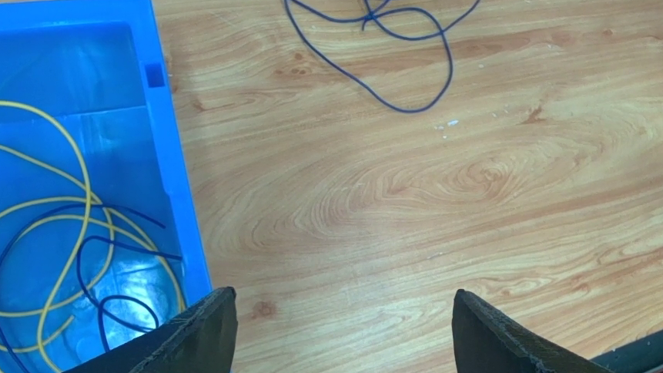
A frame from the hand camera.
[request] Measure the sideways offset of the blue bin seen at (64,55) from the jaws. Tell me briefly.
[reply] Approximately 5.2 inches to the left.
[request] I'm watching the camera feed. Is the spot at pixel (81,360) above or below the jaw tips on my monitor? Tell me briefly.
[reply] The spot at pixel (81,360) appears below the jaw tips in the photo.
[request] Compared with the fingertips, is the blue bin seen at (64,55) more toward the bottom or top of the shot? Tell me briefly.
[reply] The blue bin seen at (64,55) is nearer the top of the shot than the fingertips.
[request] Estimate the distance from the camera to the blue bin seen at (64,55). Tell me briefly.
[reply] About 9.1 inches.
